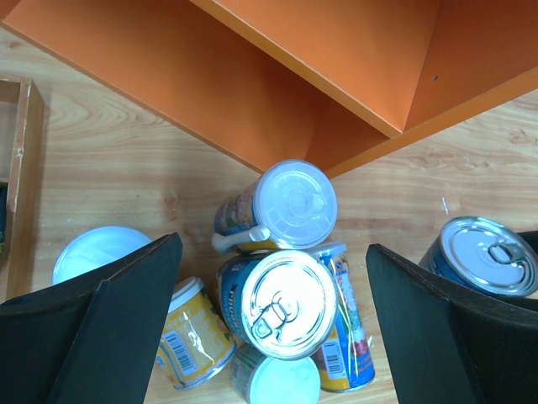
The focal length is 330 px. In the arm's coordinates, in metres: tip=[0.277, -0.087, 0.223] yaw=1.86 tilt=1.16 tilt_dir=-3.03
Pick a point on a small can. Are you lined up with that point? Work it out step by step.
Small can: at (277, 296)
Spot straight below the gripper: (196, 267)
Offset right in the image ≈ 0.048 m
Offset up in the image ≈ -0.025 m
Image right, in the arm's axes = (cos(yaw), sin(yaw)) = (cos(1.86), sin(1.86)) = (-0.285, 0.958)
Image up, in the arm's axes = (-sin(yaw), cos(yaw)) = (-0.958, -0.285)
Move = offset right × image right + offset up × image up = 0.048 × (-0.285, 0.958) + (-0.025) × (-0.958, -0.285) = (0.010, 0.053) m
Goal = tip + move = (0.277, -0.087) + (0.010, 0.053) = (0.287, -0.034) m
Length of the move = √(0.010² + 0.053²) = 0.054 m
Lined up (within 0.02 m)? 0.054 ≥ 0.02, so no
